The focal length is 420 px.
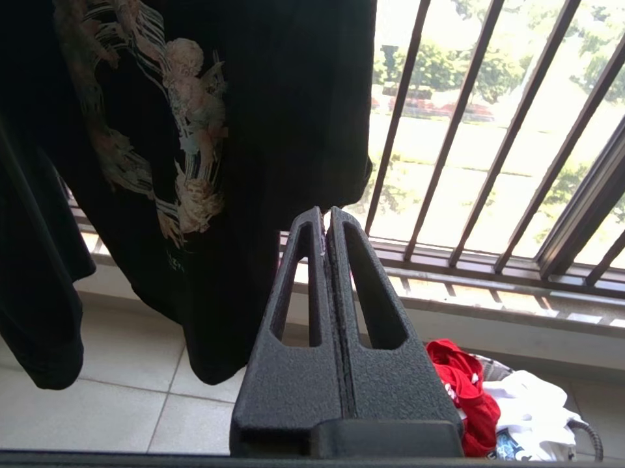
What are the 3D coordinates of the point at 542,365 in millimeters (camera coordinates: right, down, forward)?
(709, 408, 1339)

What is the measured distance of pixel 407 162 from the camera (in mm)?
1040

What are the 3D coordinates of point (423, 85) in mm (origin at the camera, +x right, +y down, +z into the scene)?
(231, -313, 904)

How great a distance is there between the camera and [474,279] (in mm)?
1212

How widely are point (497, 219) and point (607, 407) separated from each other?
0.69 meters

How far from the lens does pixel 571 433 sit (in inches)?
32.70

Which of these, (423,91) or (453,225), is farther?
(453,225)

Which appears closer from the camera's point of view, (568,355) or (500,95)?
(500,95)

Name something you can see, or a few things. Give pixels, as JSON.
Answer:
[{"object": "laundry basket", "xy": [585, 434]}]

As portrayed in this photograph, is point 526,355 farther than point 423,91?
Yes

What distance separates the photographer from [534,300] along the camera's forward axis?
1.21 metres

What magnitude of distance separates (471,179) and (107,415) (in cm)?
114.5

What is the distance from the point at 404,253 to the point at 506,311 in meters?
0.31

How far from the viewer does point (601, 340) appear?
122.0 cm

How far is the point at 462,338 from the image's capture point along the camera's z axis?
1277 millimetres

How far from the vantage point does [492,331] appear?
4.056ft

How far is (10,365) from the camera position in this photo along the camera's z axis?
116.8 centimetres

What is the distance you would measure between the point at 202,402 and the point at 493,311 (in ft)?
2.77
